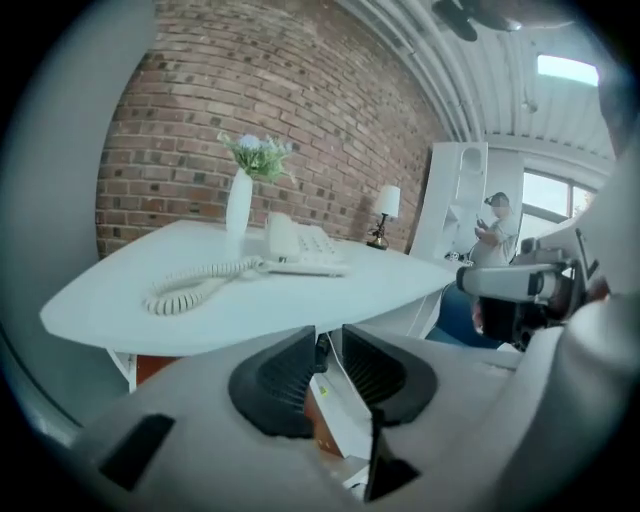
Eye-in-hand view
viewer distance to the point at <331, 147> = 700 mm
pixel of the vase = <238, 201>
